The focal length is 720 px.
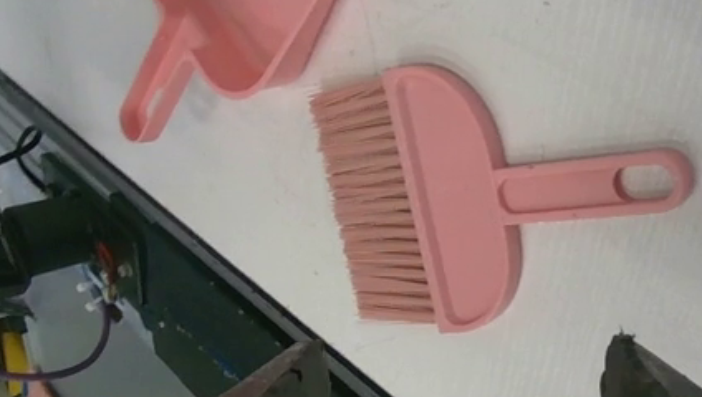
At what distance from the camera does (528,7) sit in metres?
0.259

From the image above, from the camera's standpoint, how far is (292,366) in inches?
4.77

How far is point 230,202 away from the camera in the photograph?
18.71 inches

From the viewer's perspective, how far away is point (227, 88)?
1.327 feet

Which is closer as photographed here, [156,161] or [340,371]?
[340,371]

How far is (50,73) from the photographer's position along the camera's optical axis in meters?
0.674

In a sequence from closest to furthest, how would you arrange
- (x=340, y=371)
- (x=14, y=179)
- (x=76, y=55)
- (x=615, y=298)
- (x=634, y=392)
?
(x=634, y=392) < (x=615, y=298) < (x=340, y=371) < (x=76, y=55) < (x=14, y=179)

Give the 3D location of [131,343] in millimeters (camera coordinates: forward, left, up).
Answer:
(707, 203, -139)

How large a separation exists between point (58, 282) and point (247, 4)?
54.9 cm

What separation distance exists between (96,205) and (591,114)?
0.511 meters

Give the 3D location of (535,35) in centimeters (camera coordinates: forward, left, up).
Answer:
(25.9, -6.8, 5.9)

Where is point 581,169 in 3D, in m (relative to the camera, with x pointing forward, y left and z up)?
(0.251, -0.084, 0.011)

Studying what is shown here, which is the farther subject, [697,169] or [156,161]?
[156,161]

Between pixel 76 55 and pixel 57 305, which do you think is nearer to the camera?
pixel 76 55

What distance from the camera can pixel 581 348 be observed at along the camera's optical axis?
27.2 centimetres

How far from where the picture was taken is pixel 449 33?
29.3 cm

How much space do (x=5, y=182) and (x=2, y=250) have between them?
276 millimetres

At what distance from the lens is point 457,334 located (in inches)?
12.99

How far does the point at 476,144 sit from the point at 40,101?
54.6 centimetres

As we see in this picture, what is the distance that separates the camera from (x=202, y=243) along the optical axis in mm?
537

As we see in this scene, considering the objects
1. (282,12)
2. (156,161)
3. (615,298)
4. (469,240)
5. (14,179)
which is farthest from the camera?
(14,179)

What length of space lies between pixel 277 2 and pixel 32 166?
1.533ft

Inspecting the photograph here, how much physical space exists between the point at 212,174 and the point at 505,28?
264 mm
